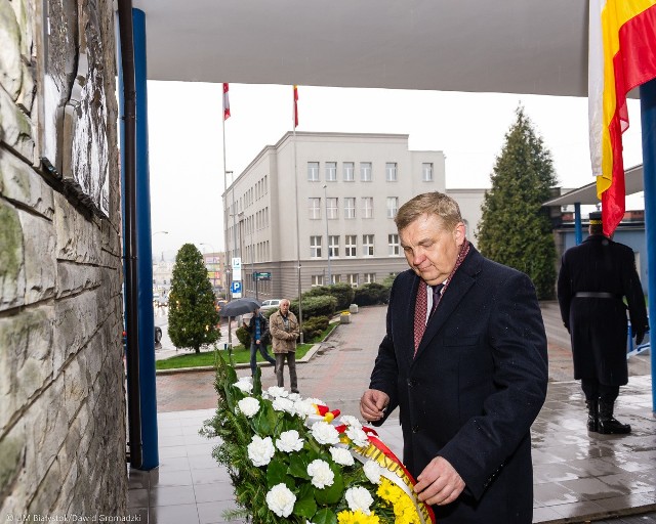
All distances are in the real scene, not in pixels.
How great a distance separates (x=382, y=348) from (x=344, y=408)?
5.73 metres

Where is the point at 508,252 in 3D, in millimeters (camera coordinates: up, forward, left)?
(531, 33031, -9865)

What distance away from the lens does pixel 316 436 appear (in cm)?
188

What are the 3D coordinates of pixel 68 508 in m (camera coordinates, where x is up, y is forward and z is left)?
(-0.50, 1.23, 0.53)

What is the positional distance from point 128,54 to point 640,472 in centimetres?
528

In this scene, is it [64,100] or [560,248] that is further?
[560,248]

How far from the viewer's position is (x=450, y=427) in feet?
7.42

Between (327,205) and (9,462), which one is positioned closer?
(9,462)

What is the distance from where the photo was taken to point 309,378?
532 inches

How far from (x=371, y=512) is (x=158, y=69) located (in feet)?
19.7

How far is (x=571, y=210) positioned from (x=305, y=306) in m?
16.1

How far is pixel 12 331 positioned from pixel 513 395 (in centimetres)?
166

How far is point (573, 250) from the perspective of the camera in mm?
6070

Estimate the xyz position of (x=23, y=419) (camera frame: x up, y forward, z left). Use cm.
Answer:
(-23, 88, 44)

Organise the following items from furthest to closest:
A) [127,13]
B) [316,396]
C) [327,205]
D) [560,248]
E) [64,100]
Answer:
[327,205], [560,248], [316,396], [127,13], [64,100]

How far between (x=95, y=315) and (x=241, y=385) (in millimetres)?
551

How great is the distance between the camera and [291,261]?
41.6 metres

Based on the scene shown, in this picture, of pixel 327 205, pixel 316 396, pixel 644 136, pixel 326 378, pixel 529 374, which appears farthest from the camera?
pixel 327 205

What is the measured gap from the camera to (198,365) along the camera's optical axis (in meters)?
15.1

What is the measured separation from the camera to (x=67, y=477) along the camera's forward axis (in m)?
1.24

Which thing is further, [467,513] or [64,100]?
[467,513]

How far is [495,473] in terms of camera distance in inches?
85.4

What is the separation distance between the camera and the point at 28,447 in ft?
2.92
